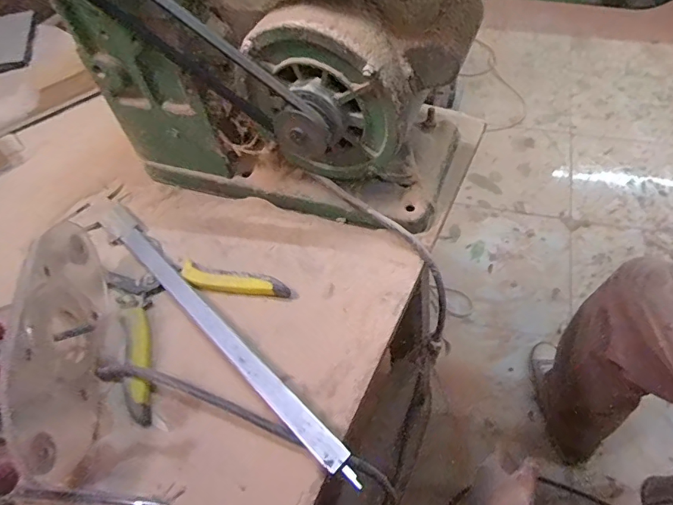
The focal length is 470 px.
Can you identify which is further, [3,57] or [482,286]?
[482,286]

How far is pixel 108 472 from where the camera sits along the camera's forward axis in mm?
341

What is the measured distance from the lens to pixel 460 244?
4.192ft

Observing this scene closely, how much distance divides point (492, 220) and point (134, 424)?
3.762 feet

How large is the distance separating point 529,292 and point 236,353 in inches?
38.78

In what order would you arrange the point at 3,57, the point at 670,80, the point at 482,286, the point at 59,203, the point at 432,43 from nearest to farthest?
the point at 432,43
the point at 59,203
the point at 3,57
the point at 482,286
the point at 670,80

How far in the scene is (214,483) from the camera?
0.328m

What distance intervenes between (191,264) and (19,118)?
0.318m

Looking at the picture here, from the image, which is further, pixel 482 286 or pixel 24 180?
pixel 482 286

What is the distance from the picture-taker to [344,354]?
371mm

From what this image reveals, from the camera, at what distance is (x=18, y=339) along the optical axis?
0.321 meters

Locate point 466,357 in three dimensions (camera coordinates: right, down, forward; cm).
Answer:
(31.0, 24.8, 108.6)

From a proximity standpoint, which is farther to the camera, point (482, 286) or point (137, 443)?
point (482, 286)

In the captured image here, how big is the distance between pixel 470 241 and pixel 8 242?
104.1 cm

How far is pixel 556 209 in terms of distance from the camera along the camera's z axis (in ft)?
4.286

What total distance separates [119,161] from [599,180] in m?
1.310

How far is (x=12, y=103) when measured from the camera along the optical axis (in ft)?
1.964

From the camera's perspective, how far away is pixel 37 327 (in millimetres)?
341

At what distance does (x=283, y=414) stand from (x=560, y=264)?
3.546ft

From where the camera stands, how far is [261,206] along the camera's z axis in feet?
1.564

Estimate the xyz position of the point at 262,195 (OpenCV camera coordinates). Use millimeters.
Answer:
(-70, -56, 472)

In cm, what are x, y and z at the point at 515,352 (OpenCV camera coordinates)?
(42.6, 23.9, 107.2)

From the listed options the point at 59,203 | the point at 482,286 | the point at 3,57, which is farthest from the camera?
the point at 482,286
